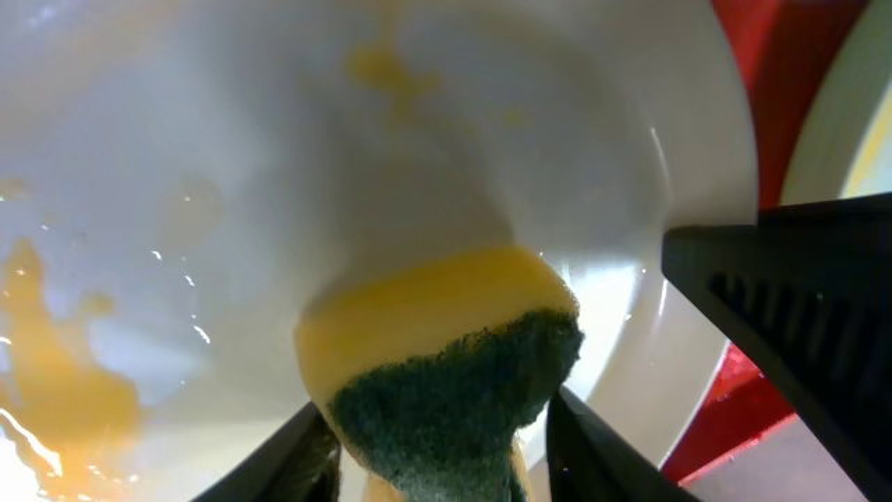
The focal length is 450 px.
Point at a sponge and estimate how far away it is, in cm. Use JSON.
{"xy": [446, 371], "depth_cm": 7.3}
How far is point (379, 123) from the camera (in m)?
0.09
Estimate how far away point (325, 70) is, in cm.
8.1
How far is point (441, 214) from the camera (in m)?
0.10
